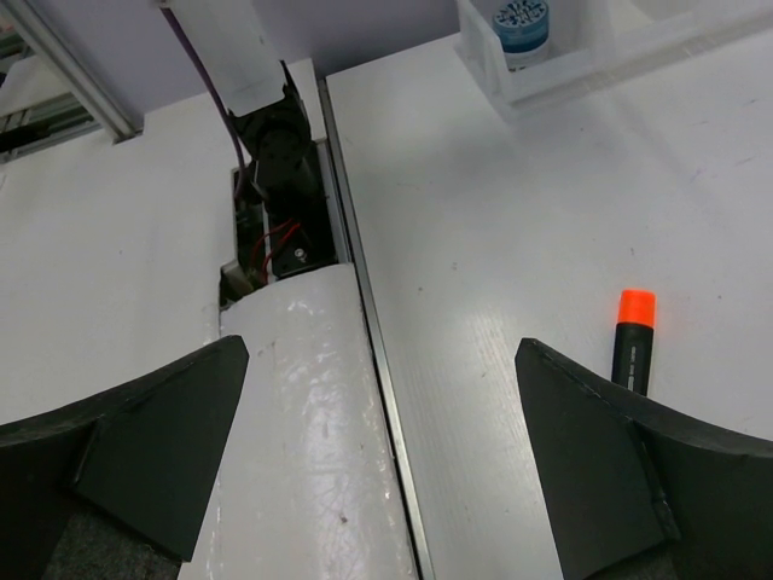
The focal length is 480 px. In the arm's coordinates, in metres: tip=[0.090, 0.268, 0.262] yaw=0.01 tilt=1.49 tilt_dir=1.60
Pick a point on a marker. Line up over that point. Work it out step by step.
Marker: pixel (634, 335)
Spot straight below the gripper: (462, 501)
Error right in the picture ≈ 0.144 m
Error up in the picture ≈ 0.111 m
Picture right, in the arm's axes = (cos(yaw), sin(yaw)) = (cos(0.01), sin(0.01)) = (1.000, 0.010)
Picture up, in the arm's axes = (-sin(yaw), cos(yaw)) = (-0.010, 1.000)
Move = error right · picture right + error up · picture up = 0.144 · (1.000, 0.010) + 0.111 · (-0.010, 1.000) = (0.143, 0.112) m
New position = tip + move = (0.090, 0.268) + (0.143, 0.112) = (0.233, 0.380) m
Length of the move = √(0.143² + 0.112²) = 0.182 m
Lined up already (within 0.02 m)? 0.182 ≥ 0.02, so no
